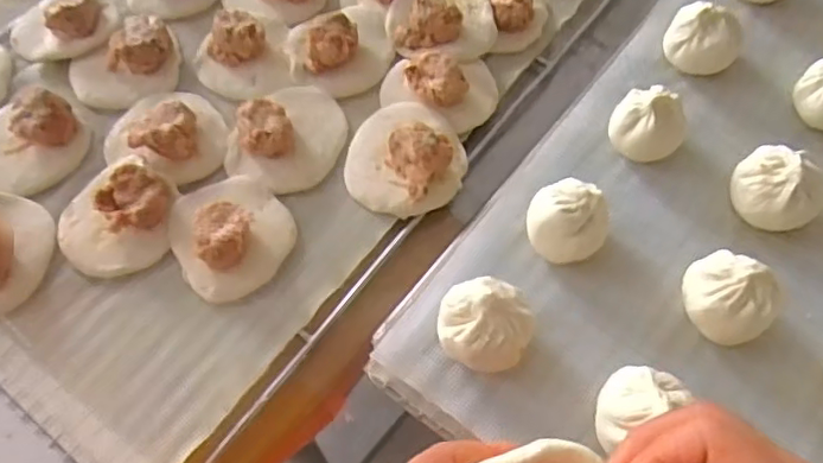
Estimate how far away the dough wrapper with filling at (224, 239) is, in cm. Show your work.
Endpoints: (178, 261), (290, 211)
Actual size ≈ 8.4 cm
Size in the image = sqrt((290 - 178)^2 + (261 - 211)^2) = 123 px
Focal length ≈ 690 px
Distance = focal length * actual size / size in the image = 690 * 8.4 / 123 = 47.1 cm
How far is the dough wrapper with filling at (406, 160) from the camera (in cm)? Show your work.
Endpoints: (344, 163), (468, 163)
Actual size ≈ 8.9 cm
Size in the image = 468 - 344 = 124 px
Distance = focal length * actual size / size in the image = 690 * 8.9 / 124 = 49.5 cm
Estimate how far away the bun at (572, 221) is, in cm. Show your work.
Endpoints: (567, 177), (567, 263)
Actual size ≈ 5.5 cm
Size in the image = 263 - 177 = 86 px
Distance = focal length * actual size / size in the image = 690 * 5.5 / 86 = 44.1 cm
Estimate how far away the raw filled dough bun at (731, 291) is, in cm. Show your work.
Endpoints: (681, 297), (781, 297)
Actual size ≈ 6.0 cm
Size in the image = 781 - 681 = 100 px
Distance = focal length * actual size / size in the image = 690 * 6.0 / 100 = 41.4 cm
